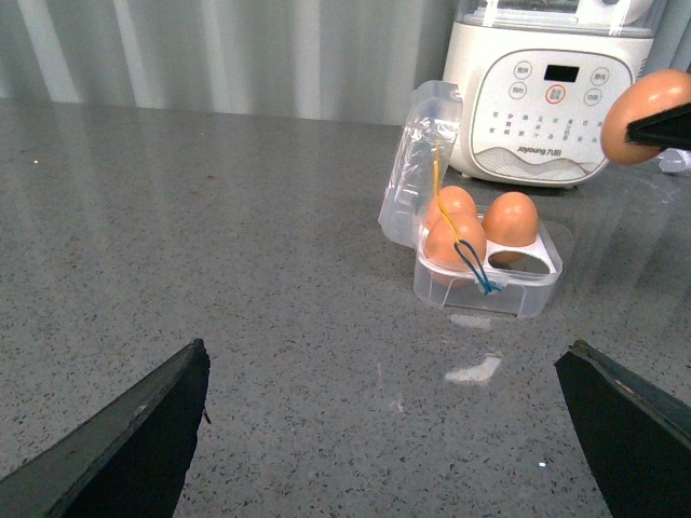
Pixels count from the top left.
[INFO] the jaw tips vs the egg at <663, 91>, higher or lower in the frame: Lower
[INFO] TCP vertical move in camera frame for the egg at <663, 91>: Up
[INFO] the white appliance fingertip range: 17.3 inches
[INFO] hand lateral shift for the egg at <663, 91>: 6.9 inches right
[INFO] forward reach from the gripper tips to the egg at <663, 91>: 7.3 inches
